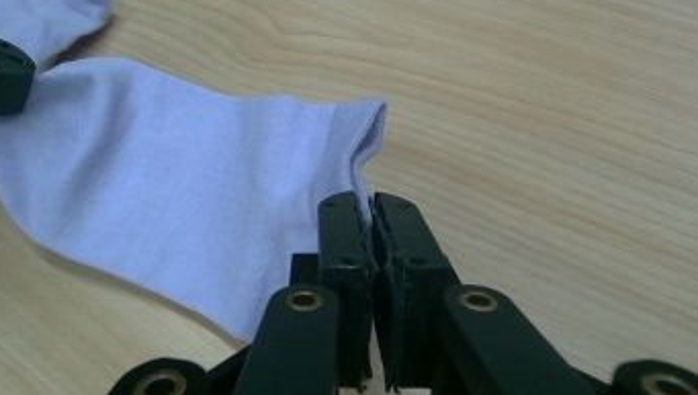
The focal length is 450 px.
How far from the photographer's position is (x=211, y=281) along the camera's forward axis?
15.9 centimetres

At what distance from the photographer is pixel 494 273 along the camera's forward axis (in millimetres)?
162

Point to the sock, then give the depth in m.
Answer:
[179, 191], 0.173 m

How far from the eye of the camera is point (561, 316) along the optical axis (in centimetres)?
15.3

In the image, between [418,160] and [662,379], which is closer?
[662,379]

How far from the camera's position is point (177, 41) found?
9.59 inches

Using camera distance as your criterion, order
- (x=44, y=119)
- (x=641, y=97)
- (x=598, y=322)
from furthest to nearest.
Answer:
(x=641, y=97) > (x=44, y=119) > (x=598, y=322)

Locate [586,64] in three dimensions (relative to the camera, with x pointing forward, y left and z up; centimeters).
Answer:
(21.1, -10.9, 6.1)

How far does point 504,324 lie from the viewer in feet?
0.216

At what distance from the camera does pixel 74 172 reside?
16.8 centimetres

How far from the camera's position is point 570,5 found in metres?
0.233

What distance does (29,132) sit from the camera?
17.1cm

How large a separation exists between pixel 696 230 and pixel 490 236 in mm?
72

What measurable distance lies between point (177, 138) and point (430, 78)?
119 mm

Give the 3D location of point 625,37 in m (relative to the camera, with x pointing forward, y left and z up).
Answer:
(0.218, -0.131, 0.076)

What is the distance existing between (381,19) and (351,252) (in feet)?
0.620

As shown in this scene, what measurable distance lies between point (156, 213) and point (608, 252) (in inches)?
6.66

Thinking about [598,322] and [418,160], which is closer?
[598,322]
